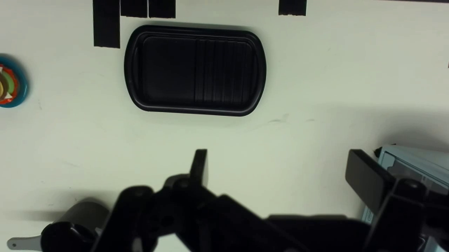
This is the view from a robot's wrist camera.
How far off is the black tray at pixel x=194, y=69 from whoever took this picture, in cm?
~49.0 centimetres

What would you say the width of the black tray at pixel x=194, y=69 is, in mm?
~154 millimetres

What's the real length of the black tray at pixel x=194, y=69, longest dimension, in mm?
~257 millimetres

